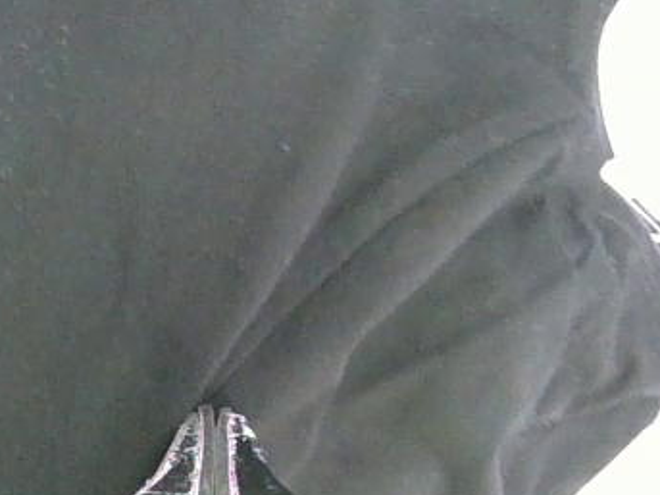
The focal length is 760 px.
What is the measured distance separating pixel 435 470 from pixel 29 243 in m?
0.131

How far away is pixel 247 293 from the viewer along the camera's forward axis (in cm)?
16.1

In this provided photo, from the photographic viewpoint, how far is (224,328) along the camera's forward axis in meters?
0.159

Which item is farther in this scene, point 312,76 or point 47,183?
point 312,76

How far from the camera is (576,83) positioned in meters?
0.225

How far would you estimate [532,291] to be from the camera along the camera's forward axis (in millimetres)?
226

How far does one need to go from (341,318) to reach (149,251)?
54mm

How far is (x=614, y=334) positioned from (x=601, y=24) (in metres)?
0.099

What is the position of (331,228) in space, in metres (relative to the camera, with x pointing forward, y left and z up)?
(0.182, 0.000, 0.004)

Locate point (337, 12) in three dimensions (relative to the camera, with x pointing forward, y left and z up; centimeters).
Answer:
(17.7, -0.1, 5.3)

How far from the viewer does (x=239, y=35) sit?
0.519 ft

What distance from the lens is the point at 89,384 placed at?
0.470 feet

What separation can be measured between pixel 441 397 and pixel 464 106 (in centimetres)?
7.7

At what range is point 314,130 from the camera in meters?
0.173

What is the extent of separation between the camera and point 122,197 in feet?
0.471

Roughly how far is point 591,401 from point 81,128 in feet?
0.669

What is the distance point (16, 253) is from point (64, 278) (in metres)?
0.010

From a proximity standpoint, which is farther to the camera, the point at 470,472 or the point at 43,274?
the point at 470,472

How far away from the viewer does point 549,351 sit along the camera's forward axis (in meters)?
0.232

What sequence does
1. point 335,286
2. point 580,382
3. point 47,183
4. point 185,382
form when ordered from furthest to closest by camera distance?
1. point 580,382
2. point 335,286
3. point 185,382
4. point 47,183

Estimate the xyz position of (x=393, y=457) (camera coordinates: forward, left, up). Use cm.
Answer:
(20.3, -1.7, -5.7)

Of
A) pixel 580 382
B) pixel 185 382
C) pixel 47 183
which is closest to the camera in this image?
pixel 47 183

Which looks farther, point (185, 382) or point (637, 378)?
point (637, 378)
